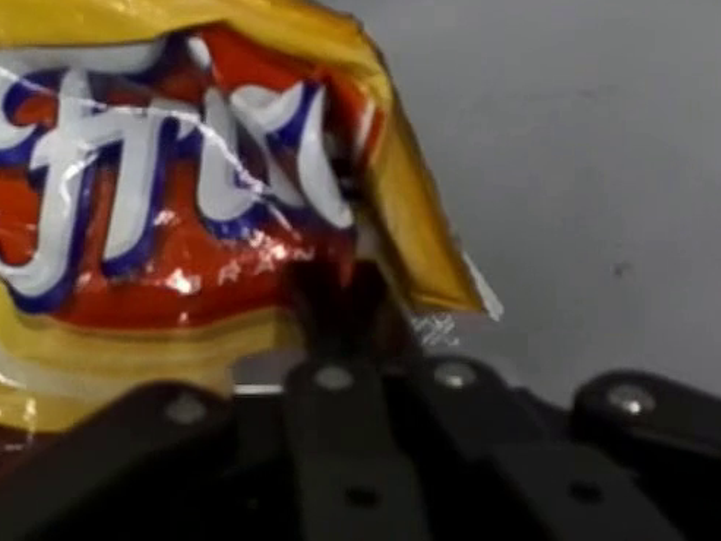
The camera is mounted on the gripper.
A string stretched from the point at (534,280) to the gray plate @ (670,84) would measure 46 mm.
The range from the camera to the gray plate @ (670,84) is 225 mm.
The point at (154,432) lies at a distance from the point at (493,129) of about 123 mm.
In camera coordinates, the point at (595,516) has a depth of 100 mm.
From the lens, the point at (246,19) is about 148 mm away.
